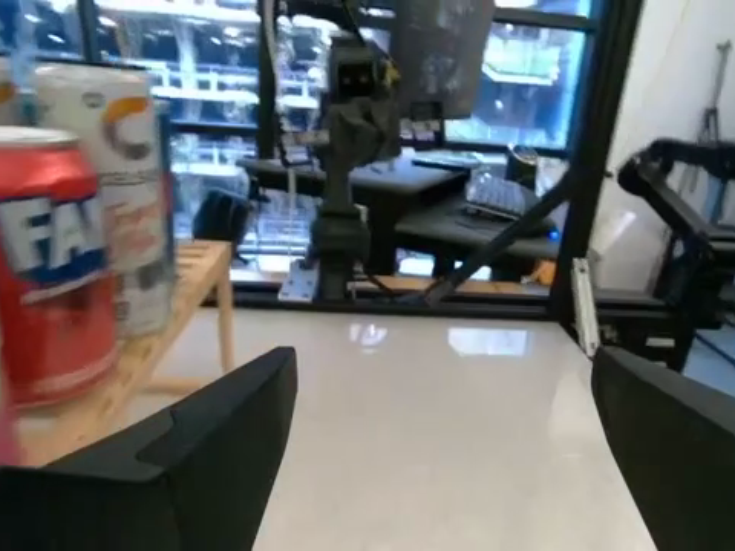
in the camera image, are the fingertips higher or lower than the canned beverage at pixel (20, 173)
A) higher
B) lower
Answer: B) lower
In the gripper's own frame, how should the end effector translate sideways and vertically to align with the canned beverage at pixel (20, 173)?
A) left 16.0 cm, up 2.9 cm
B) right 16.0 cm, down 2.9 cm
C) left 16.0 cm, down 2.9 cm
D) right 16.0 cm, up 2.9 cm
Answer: A) left 16.0 cm, up 2.9 cm
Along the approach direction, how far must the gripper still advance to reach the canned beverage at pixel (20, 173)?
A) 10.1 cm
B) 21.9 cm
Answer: A) 10.1 cm
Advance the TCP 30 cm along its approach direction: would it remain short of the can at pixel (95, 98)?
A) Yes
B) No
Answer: B) No
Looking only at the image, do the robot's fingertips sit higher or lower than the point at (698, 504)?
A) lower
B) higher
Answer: B) higher
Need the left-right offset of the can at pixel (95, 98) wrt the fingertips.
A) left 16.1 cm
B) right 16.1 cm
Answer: A) left 16.1 cm
